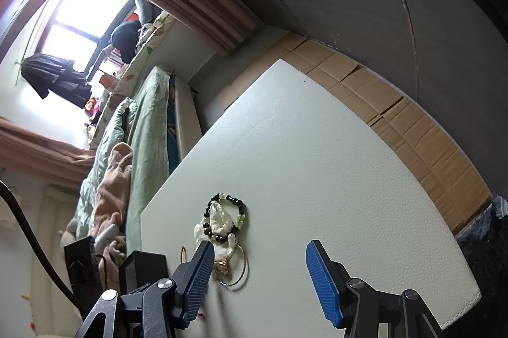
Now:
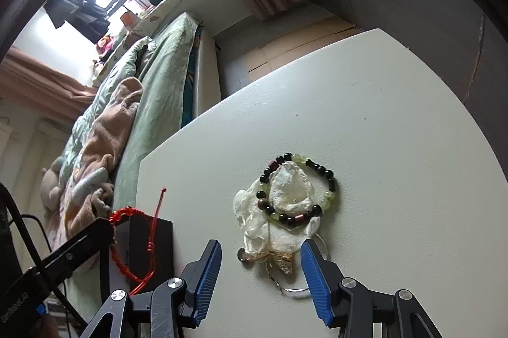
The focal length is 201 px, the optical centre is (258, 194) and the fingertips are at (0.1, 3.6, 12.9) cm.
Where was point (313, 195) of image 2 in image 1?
[231, 220]
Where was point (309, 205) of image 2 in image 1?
[228, 227]
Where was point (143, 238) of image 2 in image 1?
[145, 272]
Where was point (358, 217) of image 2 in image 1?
[260, 228]
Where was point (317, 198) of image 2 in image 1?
[234, 221]
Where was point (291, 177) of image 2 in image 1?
[215, 211]
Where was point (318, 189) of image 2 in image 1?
[234, 214]
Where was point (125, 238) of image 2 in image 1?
[133, 274]
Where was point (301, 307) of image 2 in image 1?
[237, 296]
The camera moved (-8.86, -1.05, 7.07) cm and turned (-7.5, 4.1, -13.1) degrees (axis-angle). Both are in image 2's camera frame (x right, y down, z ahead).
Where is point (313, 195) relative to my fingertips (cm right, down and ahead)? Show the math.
In image 1: (231, 220)
Lens distortion: small
Corrected for the turn = (231, 220) rotated by (7.5, -4.1, 13.1) degrees = (214, 185)
Shift in x = 214 - 313 = -99 px
Pixels from centre = 214 - 258 = -44 px
Depth = (focal length × move right - pixels from centre × move ahead) / shift = (201 × (-8.86) - (-44) × 7.07) / (-99) = (-1780.86 - (-311.08)) / (-99) = -1469.78 / (-99) = 14.8 cm
Right of the camera = (x - centre x) × depth / focal length = (313 - 258) × 14.8 / 201 = 4.0 cm
Down from the camera = (y - centre y) × depth / focal length = (195 - 194) × 14.8 / 201 = 0.1 cm
From the fingertips = (right, down, depth) - fingertips = (4.0, 0.1, 14.8) - (0.1, 3.6, 12.9) = (3.9, -3.5, 1.9) cm
Between the fingers? no
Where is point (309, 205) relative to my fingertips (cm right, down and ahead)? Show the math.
In image 1: (228, 227)
Lens distortion: small
Corrected for the turn = (228, 227) rotated by (7.5, -4.1, 13.1) degrees = (210, 192)
Shift in x = 210 - 309 = -99 px
Pixels from centre = 210 - 258 = -48 px
Depth = (focal length × move right - pixels from centre × move ahead) / shift = (201 × (-8.86) - (-48) × 7.07) / (-99) = (-1780.86 - (-339.36)) / (-99) = -1441.5 / (-99) = 14.6 cm
Right of the camera = (x - centre x) × depth / focal length = (309 - 258) × 14.6 / 201 = 3.7 cm
Down from the camera = (y - centre y) × depth / focal length = (205 - 194) × 14.6 / 201 = 0.8 cm
From the fingertips = (right, down, depth) - fingertips = (3.7, 0.8, 14.6) - (0.1, 3.6, 12.9) = (3.6, -2.8, 1.7) cm
Between the fingers? no
